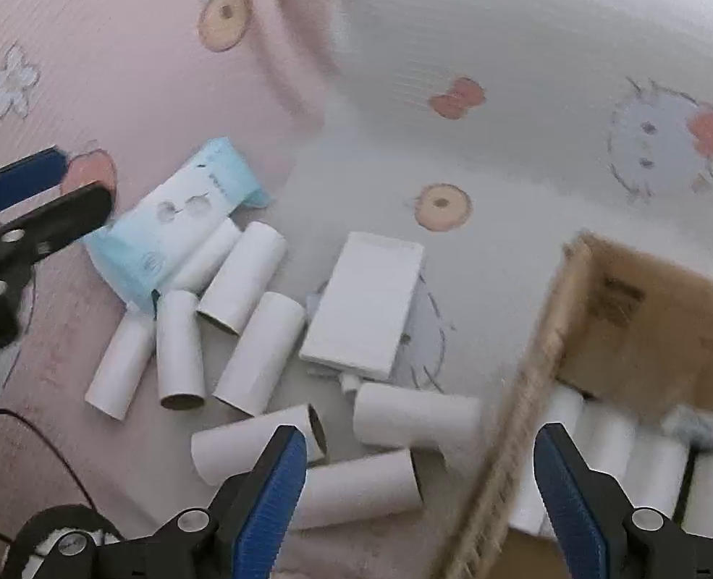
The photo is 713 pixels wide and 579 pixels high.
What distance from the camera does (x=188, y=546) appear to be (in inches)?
2.63

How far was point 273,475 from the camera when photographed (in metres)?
0.091

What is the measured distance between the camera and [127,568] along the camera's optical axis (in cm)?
6.4

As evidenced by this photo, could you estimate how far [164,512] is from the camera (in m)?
0.384

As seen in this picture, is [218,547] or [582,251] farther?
[582,251]

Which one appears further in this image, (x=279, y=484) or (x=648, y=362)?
(x=648, y=362)

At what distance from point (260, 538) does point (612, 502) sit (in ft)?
0.234

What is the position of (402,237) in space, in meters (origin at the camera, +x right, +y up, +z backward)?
(0.043, 0.049, -0.415)

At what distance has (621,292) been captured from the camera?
0.168m

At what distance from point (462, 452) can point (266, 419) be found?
0.146 meters

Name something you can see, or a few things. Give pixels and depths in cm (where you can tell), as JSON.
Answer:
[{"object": "large cartoon-cat pillow", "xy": [561, 79]}, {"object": "black cable", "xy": [53, 448]}, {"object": "loose rolls", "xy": [257, 347]}, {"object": "cardboard box", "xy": [706, 326], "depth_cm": 15.0}]

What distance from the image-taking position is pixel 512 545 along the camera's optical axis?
253mm

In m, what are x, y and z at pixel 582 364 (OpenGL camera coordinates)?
(0.125, -0.041, -0.222)

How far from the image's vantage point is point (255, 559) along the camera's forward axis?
74 millimetres

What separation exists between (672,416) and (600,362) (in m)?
0.063

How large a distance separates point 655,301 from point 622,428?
117 millimetres

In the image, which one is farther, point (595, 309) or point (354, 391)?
point (354, 391)

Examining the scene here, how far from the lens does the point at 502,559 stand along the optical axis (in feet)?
0.821
